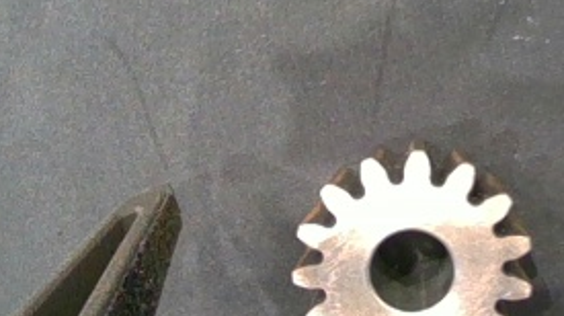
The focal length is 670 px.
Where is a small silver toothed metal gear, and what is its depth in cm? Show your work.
Location: (446, 214)
Edges: (307, 313), (511, 222)
Apparent size = sqrt((511 - 307)^2 + (313 - 222)^2) = 223 px
Real size: about 4.0 cm
Depth = focal length * real size / apparent size = 670 * 4.0 / 223 = 12.0 cm
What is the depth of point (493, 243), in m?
0.12
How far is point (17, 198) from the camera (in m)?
0.14
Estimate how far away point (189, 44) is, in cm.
13.4
